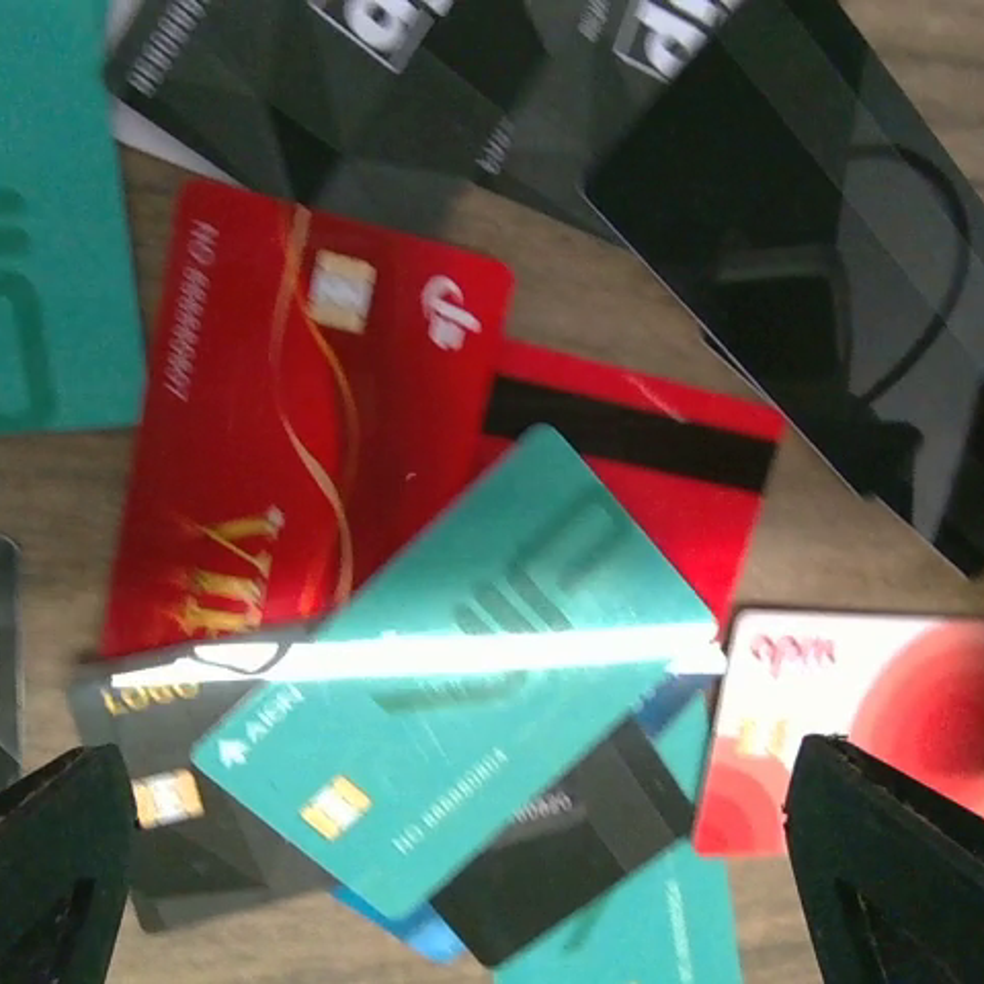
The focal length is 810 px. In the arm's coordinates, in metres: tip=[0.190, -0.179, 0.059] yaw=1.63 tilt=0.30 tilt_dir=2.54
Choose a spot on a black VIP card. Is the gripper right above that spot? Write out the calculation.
Black VIP card: at (784, 185)
Where the gripper would land: (409, 641)
Offset right in the image ≈ 0.069 m
Offset up in the image ≈ 0.079 m
Image right, in the arm's axes = (cos(yaw), sin(yaw)) = (cos(1.63), sin(1.63)) = (-0.059, 0.998)
Image up, in the arm's axes = (-sin(yaw), cos(yaw)) = (-0.998, -0.059)
Move = offset right × image right + offset up × image up = 0.069 × (-0.059, 0.998) + 0.079 × (-0.998, -0.059) = (-0.083, 0.064) m
Target = tip + move = (0.190, -0.179) + (-0.083, 0.064) = (0.107, -0.115) m
Distance to move = √((-0.083)² + 0.064²) = 0.105 m
Lined up (within 0.02 m)? 0.105 ≥ 0.02, so no
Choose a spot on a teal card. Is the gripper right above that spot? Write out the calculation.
Teal card: at (392, 769)
Where the gripper would land: (409, 641)
Offset right in the image ≈ -0.003 m
Offset up in the image ≈ -0.025 m
Image right, in the arm's axes = (cos(yaw), sin(yaw)) = (cos(1.63), sin(1.63)) = (-0.059, 0.998)
Image up, in the arm's axes = (-sin(yaw), cos(yaw)) = (-0.998, -0.059)
Move = offset right × image right + offset up × image up = -0.003 × (-0.059, 0.998) + (-0.025) × (-0.998, -0.059) = (0.025, -0.002) m
Target = tip + move = (0.190, -0.179) + (0.025, -0.002) = (0.215, -0.181) m
Distance to move = √(0.025² + (-0.002)²) = 0.025 m
Lined up (within 0.02 m)? 0.025 ≥ 0.02, so no
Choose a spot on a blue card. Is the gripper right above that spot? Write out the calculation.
Blue card: at (665, 927)
Where the gripper would land: (409, 641)
Offset right in the image ≈ 0.054 m
Offset up in the image ≈ -0.071 m
Image right, in the arm's axes = (cos(yaw), sin(yaw)) = (cos(1.63), sin(1.63)) = (-0.059, 0.998)
Image up, in the arm's axes = (-sin(yaw), cos(yaw)) = (-0.998, -0.059)
Move = offset right × image right + offset up × image up = 0.054 × (-0.059, 0.998) + (-0.071) × (-0.998, -0.059) = (0.068, 0.058) m
Target = tip + move = (0.190, -0.179) + (0.068, 0.058) = (0.258, -0.121) m
Distance to move = √(0.068² + 0.058²) = 0.089 m
Lined up (within 0.02 m)? 0.089 ≥ 0.02, so no
